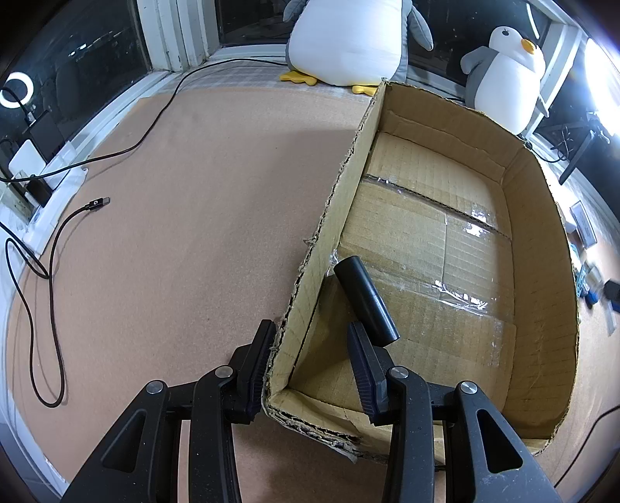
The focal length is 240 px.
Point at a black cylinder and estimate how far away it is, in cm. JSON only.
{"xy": [367, 303], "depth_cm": 12.2}
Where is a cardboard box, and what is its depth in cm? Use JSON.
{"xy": [444, 205], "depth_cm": 17.2}
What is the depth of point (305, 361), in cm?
12.1
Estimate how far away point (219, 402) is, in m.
0.06
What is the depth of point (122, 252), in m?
0.15
